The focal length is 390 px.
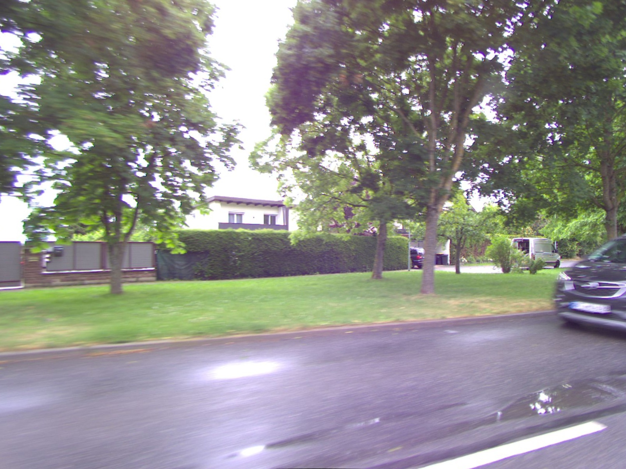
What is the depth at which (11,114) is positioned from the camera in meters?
7.06

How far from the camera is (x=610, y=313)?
628 centimetres

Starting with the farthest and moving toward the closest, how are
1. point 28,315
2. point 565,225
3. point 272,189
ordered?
point 565,225 → point 272,189 → point 28,315

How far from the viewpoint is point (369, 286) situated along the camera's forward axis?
1283 cm

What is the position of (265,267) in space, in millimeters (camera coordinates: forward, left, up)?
(21840, 2667, -1810)

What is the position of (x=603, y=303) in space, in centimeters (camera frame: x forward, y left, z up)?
(640, -491, -112)

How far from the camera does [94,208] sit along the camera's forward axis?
1179cm

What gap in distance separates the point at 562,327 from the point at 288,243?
1741 cm

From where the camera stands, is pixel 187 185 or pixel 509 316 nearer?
pixel 509 316

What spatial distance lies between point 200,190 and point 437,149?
891 cm

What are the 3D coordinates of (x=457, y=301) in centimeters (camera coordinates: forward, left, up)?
(856, -324, -144)

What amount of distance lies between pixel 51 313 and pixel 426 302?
25.6ft

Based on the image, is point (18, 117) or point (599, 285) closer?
point (599, 285)

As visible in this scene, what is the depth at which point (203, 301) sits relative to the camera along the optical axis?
9.03m

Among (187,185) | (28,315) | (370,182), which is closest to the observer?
(28,315)

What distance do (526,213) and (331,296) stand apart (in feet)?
35.6

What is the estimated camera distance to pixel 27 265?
16.0 m

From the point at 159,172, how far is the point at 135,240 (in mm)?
5926

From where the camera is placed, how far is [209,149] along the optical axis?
1227 centimetres

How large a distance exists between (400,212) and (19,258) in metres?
15.5

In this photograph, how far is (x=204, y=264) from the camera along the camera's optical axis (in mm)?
19786

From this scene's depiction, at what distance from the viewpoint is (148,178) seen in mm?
12353
